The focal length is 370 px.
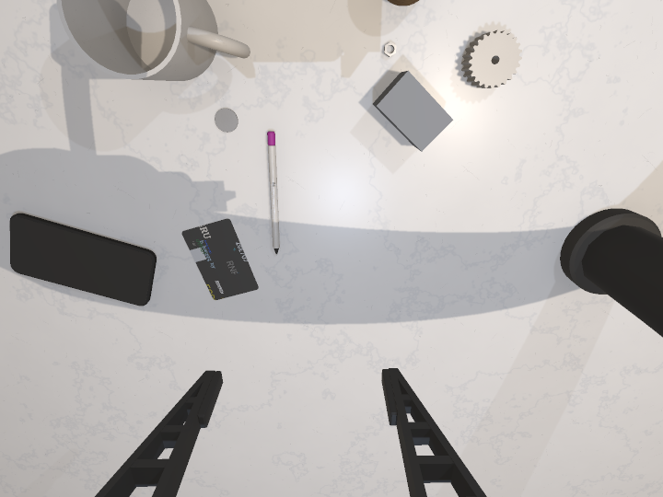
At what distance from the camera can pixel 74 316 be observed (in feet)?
1.40

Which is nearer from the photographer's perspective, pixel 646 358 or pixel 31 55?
pixel 31 55

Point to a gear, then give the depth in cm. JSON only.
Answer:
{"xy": [491, 59], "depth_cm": 30.3}

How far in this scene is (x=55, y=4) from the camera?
0.31 meters

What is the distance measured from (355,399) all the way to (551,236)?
29.8 centimetres

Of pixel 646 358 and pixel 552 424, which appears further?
pixel 552 424

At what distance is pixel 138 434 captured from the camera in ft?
1.64

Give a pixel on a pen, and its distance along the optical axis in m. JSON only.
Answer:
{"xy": [273, 190], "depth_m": 0.360}

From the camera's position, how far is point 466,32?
1.028 feet

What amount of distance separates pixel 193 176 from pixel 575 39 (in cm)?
35.9

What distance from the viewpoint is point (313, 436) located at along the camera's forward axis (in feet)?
1.65

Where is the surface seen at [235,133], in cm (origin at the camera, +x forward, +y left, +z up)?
(34.6, 8.9, 10.7)

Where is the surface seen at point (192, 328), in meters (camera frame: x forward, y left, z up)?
(0.432, 0.161, -0.092)

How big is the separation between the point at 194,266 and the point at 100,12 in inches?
9.13

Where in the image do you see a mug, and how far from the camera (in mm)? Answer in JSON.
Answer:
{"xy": [146, 37], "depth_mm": 311}

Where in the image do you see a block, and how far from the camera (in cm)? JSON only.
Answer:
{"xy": [412, 110], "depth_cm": 30.5}

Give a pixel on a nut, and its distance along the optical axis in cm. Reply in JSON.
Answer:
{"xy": [394, 49], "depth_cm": 31.4}

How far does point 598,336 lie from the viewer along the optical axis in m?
0.44

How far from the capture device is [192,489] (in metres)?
0.55

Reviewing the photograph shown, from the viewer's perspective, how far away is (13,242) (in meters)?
0.38

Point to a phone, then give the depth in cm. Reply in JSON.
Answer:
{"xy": [81, 260], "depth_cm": 38.9}

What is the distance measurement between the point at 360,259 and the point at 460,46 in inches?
8.47

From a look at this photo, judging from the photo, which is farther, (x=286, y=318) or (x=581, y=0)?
(x=286, y=318)
